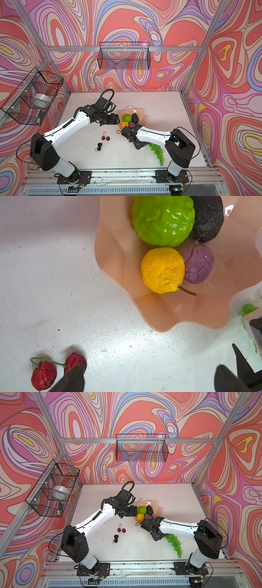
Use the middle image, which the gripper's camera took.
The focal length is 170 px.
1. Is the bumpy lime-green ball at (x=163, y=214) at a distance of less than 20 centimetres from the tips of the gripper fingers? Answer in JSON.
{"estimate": true}
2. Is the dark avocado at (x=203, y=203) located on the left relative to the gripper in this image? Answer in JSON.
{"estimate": false}
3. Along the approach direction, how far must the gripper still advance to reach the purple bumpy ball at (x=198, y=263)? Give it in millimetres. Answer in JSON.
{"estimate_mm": 139}
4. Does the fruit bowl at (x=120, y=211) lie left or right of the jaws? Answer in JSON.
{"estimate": "left"}
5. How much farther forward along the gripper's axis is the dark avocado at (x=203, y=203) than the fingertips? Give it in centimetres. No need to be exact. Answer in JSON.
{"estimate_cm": 17}
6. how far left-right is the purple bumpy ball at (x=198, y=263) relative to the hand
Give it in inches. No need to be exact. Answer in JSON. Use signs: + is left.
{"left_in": -3}
